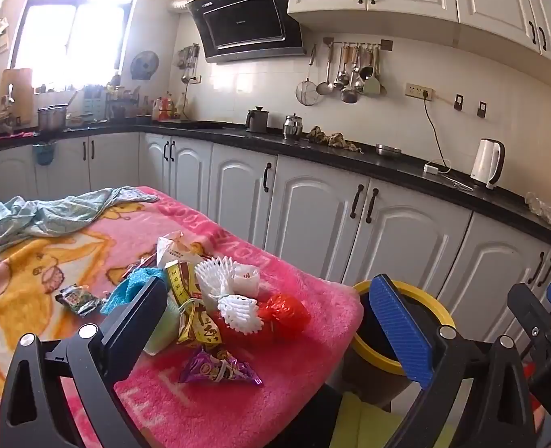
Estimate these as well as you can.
farther from lens, the red plastic bag at column 285, row 314 or the pink blanket at column 225, row 421: red plastic bag
front-most of the yellow snack wrapper at column 201, row 320, the purple wrapper at column 221, row 368: purple wrapper
deeper of the spot at pixel column 247, row 255 and the small dark green packet at column 78, row 299: spot at pixel column 247, row 255
the blue cloth at column 128, row 291 distance to camera (millimetres): 225
camera range to the spot at pixel column 193, row 290 (millimetres): 295
